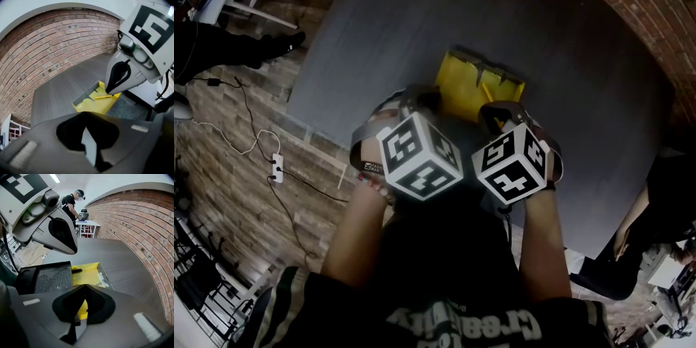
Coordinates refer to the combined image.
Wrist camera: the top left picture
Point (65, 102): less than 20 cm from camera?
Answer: No.
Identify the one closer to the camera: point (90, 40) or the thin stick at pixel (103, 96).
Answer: The thin stick at pixel (103, 96) sits closer.
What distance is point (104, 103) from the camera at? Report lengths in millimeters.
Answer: Maybe 241 mm.
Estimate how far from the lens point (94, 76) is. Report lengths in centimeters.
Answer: Roughly 39.4 cm from the viewpoint.
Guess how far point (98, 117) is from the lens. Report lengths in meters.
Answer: Close to 0.072 m.
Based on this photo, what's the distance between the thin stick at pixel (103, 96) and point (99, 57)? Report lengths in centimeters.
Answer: Best guess: 55.9 cm.
